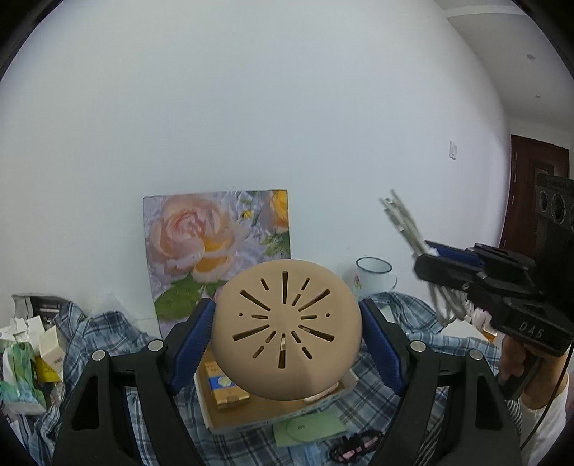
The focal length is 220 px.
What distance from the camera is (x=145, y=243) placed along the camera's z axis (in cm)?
36.1

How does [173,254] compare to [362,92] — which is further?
[362,92]

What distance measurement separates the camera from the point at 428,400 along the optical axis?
0.045 meters

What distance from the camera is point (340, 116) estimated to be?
0.515 m

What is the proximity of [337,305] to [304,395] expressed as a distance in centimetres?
4.8

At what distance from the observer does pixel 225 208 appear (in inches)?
16.42

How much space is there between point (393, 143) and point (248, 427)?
0.818 m

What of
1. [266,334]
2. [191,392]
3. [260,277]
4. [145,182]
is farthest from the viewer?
[145,182]

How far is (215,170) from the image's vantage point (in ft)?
1.403

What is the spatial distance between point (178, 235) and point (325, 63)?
0.568m

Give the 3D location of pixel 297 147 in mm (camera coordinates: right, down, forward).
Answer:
(24, -225, 493)

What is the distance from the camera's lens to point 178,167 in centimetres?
39.0

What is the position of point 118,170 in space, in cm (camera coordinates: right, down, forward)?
(-33.9, -14.4, 33.1)

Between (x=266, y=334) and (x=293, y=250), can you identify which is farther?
(x=293, y=250)

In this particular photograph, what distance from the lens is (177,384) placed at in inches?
2.48

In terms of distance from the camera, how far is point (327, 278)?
118 mm

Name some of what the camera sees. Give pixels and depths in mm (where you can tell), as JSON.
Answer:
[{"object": "small yellow pack", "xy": [224, 385], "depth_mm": 285}, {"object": "green card", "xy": [312, 427], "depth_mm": 225}, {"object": "cable", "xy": [405, 229]}, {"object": "white mug", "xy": [375, 278], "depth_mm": 552}, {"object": "open box", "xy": [251, 412], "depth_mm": 261}, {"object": "blue checked shirt", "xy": [108, 333], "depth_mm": 291}]

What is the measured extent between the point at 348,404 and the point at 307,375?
0.999ft
